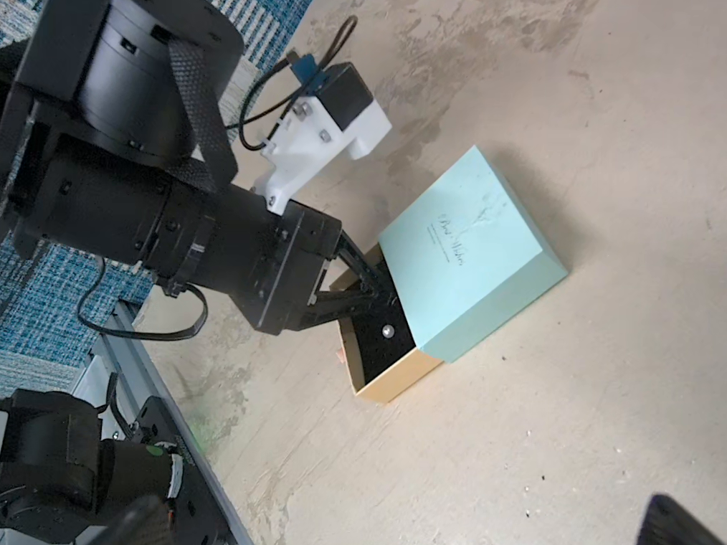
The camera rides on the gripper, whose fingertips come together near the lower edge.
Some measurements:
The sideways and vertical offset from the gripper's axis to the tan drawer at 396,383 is 0.2 inches to the left and 5.0 inches down.
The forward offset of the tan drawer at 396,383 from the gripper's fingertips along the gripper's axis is 7.5 inches.
